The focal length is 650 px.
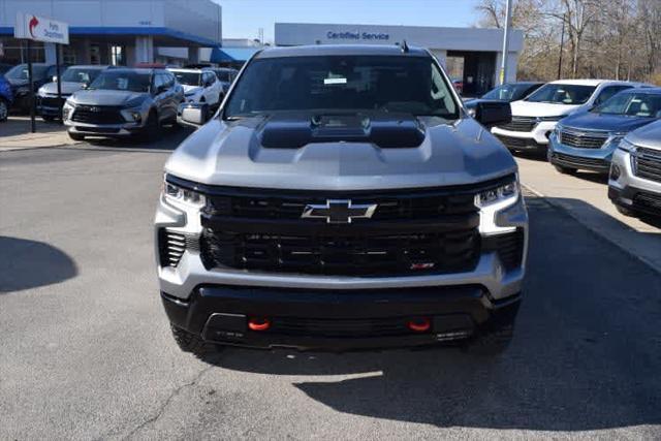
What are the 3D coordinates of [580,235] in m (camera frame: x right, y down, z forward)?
(2.81, 0.17, 7.25)

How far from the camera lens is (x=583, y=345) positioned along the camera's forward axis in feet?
14.0

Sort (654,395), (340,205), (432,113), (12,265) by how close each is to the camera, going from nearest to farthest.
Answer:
(340,205)
(654,395)
(432,113)
(12,265)

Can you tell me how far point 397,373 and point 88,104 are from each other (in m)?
12.7

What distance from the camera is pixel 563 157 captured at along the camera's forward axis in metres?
11.6

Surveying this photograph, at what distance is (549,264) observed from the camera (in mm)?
6059

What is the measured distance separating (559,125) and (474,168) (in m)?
9.58

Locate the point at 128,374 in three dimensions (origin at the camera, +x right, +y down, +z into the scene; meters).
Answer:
(-1.19, 0.91, 3.80)

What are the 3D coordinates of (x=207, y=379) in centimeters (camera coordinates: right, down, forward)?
(-72, 93, 376)

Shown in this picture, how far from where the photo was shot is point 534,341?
4.32m

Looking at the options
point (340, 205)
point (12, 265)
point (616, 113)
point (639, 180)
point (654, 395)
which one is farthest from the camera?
point (616, 113)

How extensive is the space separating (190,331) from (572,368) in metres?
2.30

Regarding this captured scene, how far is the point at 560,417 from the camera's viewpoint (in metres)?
3.36

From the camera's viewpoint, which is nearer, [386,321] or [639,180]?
[386,321]

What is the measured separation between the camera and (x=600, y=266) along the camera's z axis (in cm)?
608

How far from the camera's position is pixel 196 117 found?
5.21 metres

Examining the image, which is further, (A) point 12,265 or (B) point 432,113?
(A) point 12,265

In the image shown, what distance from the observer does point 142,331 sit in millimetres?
4426

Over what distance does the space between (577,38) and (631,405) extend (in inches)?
2676

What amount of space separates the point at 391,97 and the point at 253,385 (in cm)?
227

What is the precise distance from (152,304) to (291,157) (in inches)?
89.0

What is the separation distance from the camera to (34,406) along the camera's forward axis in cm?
344
